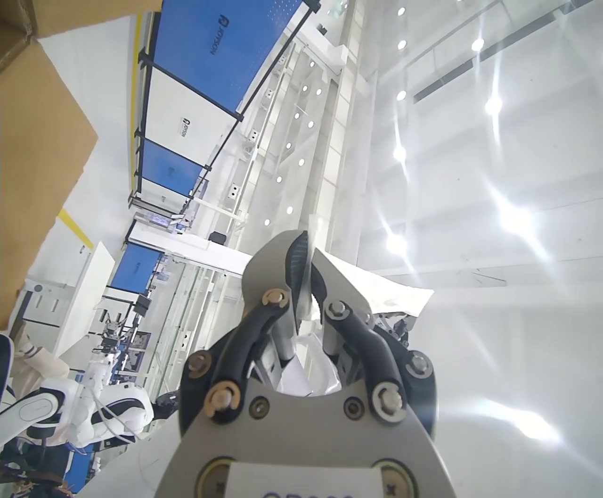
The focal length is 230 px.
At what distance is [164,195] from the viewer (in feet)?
15.06

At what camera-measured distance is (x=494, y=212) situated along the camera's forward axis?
4.92m

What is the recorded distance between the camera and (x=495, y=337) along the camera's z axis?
4628 mm

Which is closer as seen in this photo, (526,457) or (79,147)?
(79,147)

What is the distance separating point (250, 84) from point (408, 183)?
5.21 metres

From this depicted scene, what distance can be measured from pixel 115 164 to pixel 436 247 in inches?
258.83

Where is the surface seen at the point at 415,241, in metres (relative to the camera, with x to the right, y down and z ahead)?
(2.831, -0.203, 5.924)

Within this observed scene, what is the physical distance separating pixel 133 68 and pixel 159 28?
503mm

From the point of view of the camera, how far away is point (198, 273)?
7.92 metres

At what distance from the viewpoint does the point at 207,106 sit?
8.364 ft

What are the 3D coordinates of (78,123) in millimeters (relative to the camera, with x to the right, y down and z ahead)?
(-242, -132, 218)

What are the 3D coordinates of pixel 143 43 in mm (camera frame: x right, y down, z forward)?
(-1588, -1972, 1975)

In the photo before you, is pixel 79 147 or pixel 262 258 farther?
pixel 79 147

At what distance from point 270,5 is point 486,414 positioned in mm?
7301

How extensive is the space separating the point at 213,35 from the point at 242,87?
0.48m

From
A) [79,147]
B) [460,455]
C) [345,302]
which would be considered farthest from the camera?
[460,455]

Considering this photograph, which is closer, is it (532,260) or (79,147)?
(79,147)

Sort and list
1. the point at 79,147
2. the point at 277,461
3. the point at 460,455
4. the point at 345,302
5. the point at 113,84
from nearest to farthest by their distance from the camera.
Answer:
the point at 277,461, the point at 345,302, the point at 79,147, the point at 113,84, the point at 460,455

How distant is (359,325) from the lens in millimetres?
83

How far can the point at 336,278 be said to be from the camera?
0.10 metres

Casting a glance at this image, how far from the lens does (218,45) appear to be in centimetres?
192.9

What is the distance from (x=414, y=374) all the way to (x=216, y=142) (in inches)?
143.00

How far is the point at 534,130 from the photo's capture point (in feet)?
14.62
